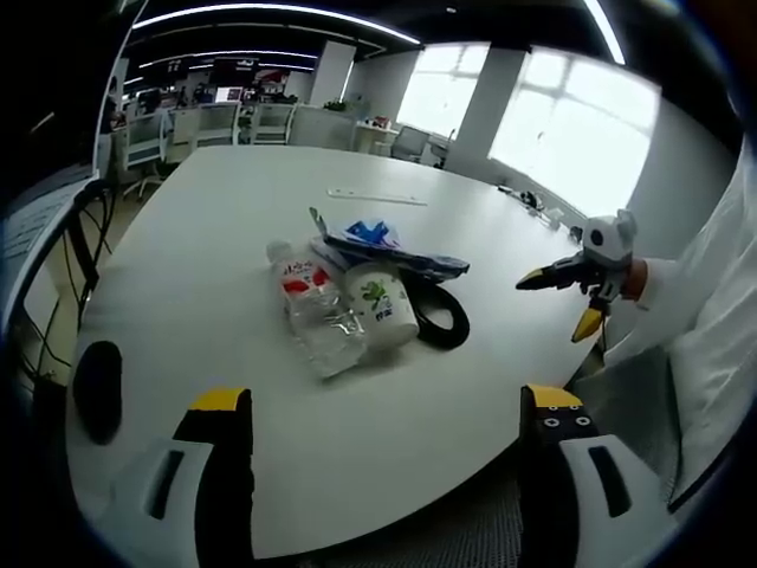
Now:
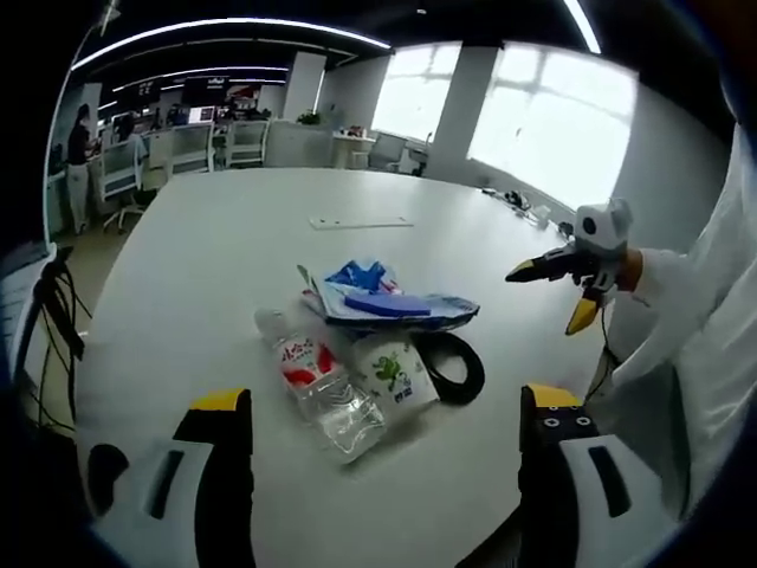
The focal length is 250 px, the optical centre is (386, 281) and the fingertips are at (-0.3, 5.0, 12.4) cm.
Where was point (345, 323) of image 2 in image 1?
[340, 245]
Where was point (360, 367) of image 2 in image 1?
[350, 290]
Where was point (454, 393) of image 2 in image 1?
[437, 336]
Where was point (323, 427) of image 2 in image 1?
[310, 342]
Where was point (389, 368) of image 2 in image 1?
[375, 291]
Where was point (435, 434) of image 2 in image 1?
[416, 368]
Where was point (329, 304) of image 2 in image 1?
[330, 231]
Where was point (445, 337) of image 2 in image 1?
[435, 289]
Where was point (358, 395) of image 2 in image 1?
[346, 316]
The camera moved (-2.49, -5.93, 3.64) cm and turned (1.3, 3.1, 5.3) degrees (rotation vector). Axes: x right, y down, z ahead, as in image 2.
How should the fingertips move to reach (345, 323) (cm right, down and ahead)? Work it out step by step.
Match in image 1: (340, 245)
Lens distortion: small
With the camera's turn undone = (340, 245) rotated by (-1.3, -3.1, -5.3) degrees = (323, 255)
Disparity in y = 255 - 323 = -68 px
Pixels from centre = 255 - 281 = -26 px
Depth = (focal length · move down - pixels from centre · move ahead) / disparity = (250 · (-5.93) - (-26) · 3.64) / (-68) = (-1482.5 - (-94.64)) / (-68) = -1387.86 / (-68) = 20.4 cm
Right of the camera = (x - centre x) · depth / focal length = (345 - 386) · 20.4 / 250 = -3.3 cm
Down from the camera = (y - centre y) · depth / focal length = (323 - 281) · 20.4 / 250 = 3.4 cm
Offset = (right, down, depth) - fingertips = (-3.3, 3.4, 20.4) - (-0.3, 5.0, 12.4) = (-3.0, -1.6, 8.0) cm
Between the fingers? no
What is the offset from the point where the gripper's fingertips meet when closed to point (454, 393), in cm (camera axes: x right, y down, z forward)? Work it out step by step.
Match in image 1: (437, 336)
Lens distortion: too large to triangulate
Depth by eye ≈ 25.3 cm
Right of the camera ≈ 7.7 cm
Down from the camera ≈ 12.6 cm
Offset = (right, down, depth) - fingertips = (7.7, 12.6, 25.3) - (-0.3, 5.0, 12.4) = (8.0, 7.6, 12.9) cm
Between the fingers? no
